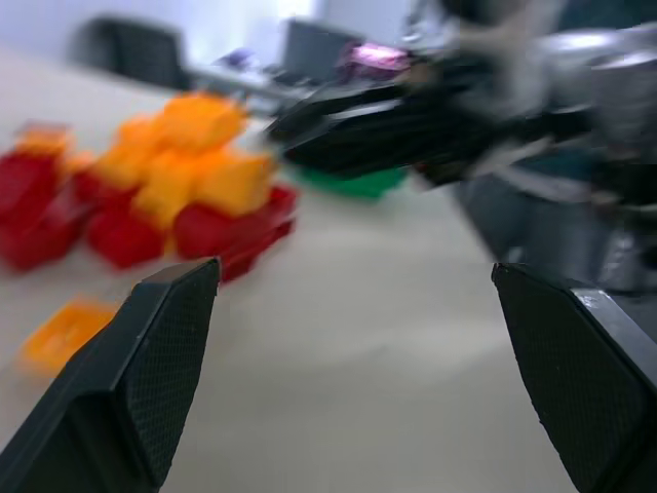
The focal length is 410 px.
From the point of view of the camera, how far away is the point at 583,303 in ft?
0.231

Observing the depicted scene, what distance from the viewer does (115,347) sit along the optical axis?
0.061 m

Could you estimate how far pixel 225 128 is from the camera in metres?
0.277

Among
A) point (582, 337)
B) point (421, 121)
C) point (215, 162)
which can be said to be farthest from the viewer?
point (215, 162)

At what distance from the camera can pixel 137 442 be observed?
0.197 ft

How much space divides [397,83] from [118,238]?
0.181m

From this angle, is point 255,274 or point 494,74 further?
point 255,274

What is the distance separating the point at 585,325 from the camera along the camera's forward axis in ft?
0.222

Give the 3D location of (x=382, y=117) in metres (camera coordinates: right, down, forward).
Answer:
(0.024, -0.058, 0.179)

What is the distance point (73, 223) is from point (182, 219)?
0.066 meters

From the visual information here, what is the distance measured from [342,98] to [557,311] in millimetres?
145

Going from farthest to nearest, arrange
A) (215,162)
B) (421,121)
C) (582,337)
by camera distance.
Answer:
(215,162), (421,121), (582,337)

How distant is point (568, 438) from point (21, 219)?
0.270 meters

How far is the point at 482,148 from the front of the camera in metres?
0.195

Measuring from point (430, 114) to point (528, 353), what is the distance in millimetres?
131

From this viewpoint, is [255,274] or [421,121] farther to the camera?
[255,274]

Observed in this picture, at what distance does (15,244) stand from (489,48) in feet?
0.840

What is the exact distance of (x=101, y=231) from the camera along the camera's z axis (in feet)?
0.802

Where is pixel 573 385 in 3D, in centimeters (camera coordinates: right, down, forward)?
(4.3, 2.4, 7.0)

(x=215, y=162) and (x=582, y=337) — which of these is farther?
(x=215, y=162)

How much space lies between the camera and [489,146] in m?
0.195

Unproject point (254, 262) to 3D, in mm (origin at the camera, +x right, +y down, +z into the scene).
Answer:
(-55, 11, 301)

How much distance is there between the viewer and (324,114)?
18.4cm
